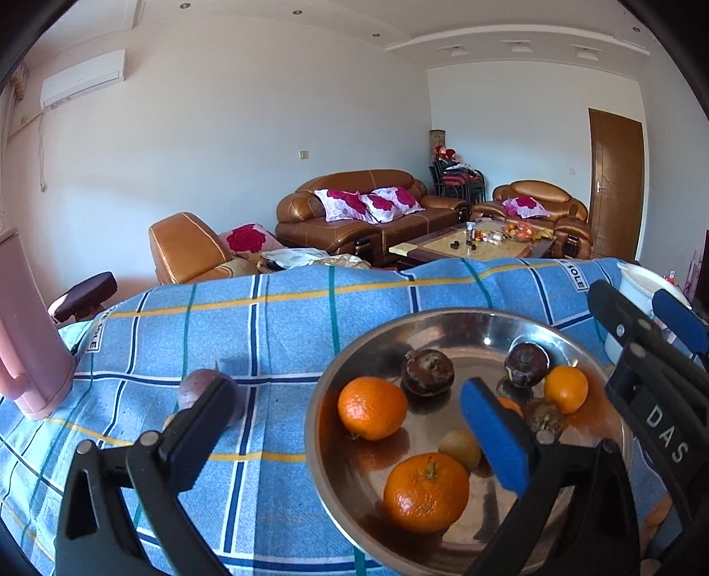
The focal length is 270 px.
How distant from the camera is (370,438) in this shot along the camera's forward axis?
0.161m

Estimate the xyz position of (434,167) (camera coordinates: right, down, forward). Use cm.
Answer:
(129.1, -198.9, 348.4)

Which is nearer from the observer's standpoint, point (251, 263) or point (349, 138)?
point (251, 263)

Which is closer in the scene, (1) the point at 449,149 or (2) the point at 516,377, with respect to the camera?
(2) the point at 516,377

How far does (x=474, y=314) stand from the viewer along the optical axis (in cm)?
23.7

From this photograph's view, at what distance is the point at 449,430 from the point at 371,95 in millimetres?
3763

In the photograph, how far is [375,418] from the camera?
0.514 feet

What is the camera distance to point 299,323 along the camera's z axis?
0.250m

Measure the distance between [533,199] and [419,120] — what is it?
209.8 cm

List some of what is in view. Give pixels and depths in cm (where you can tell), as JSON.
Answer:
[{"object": "woven checked cloth", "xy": [275, 328], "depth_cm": 24.9}, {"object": "dull purple fruit", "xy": [200, 390]}]

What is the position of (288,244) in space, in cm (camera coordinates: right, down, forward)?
(-51.1, -51.5, 232.3)

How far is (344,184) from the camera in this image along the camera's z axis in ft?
8.554

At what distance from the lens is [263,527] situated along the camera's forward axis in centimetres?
11.3

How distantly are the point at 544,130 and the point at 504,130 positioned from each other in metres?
0.649

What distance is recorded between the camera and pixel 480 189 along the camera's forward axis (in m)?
3.389

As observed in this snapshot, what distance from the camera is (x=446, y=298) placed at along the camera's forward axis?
0.254 meters

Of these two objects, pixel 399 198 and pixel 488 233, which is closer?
pixel 488 233

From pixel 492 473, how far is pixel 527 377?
0.086 meters
